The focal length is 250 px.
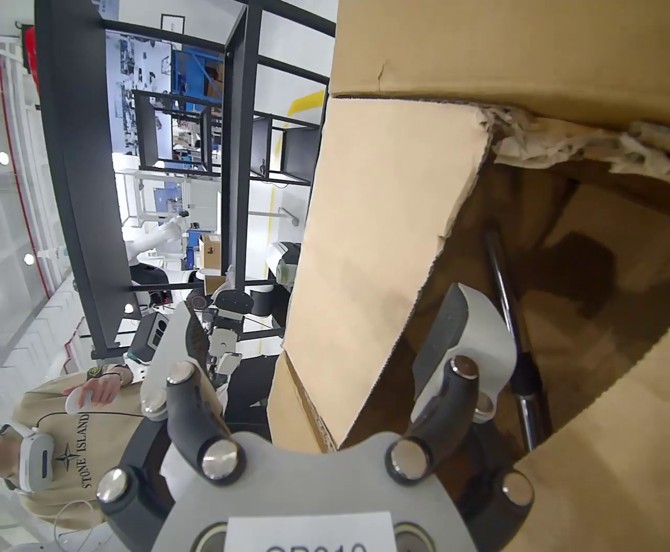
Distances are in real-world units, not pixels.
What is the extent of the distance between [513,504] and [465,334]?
0.138 feet

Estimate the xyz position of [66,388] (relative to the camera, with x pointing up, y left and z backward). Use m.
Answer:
(-0.333, 0.790, -0.738)

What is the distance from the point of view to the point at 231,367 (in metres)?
0.33

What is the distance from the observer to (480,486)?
0.07 meters

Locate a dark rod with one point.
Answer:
[510,314]

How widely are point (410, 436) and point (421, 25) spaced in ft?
0.45

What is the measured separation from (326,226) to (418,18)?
11.5 cm

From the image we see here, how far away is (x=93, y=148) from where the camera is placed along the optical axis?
54.6cm

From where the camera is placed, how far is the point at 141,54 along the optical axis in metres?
2.39

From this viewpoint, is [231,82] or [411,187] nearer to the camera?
[411,187]

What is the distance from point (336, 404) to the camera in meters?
0.19

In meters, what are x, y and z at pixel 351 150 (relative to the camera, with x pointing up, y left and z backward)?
(0.073, -0.015, -0.141)

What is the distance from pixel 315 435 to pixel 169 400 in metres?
0.16

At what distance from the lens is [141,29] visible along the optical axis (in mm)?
574

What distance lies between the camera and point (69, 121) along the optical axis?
0.43 meters

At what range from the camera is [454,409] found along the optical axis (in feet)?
0.20

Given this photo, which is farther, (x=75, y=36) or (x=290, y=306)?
(x=75, y=36)

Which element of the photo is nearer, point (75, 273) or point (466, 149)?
point (466, 149)
